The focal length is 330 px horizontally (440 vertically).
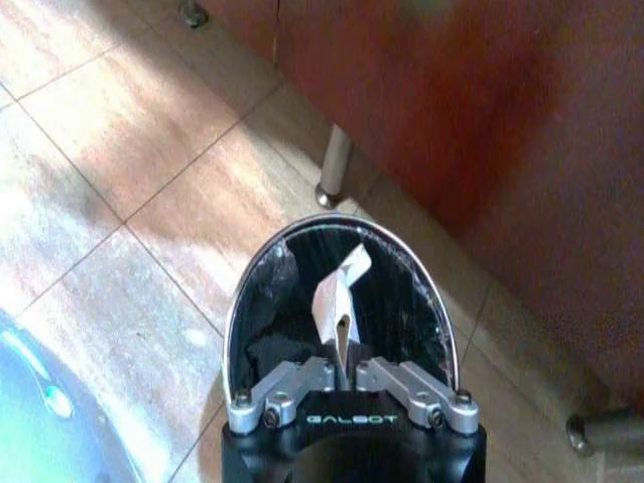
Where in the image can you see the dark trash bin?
(402, 290)

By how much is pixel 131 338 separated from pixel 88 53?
55.1 centimetres

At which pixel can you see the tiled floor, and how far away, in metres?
(111, 150), 0.682 metres

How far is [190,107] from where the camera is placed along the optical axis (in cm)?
76.1

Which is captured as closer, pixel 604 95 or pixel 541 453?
pixel 604 95

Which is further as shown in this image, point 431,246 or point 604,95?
point 431,246

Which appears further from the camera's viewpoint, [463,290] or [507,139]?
[463,290]

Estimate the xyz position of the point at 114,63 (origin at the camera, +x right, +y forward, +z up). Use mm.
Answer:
(-487, 774, 314)

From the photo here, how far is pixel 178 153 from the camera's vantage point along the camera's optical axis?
0.707m

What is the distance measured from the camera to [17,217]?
599 millimetres

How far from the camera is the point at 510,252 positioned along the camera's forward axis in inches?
17.13

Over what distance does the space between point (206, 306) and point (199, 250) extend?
0.088m

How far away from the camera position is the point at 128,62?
2.568ft

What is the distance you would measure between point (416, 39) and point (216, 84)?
0.568 meters

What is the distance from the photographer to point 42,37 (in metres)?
0.768

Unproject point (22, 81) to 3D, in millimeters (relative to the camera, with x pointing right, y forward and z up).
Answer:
(-644, 713, 258)

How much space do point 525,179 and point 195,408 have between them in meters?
0.532

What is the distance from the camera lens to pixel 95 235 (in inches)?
23.98

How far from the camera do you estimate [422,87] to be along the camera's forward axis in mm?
404
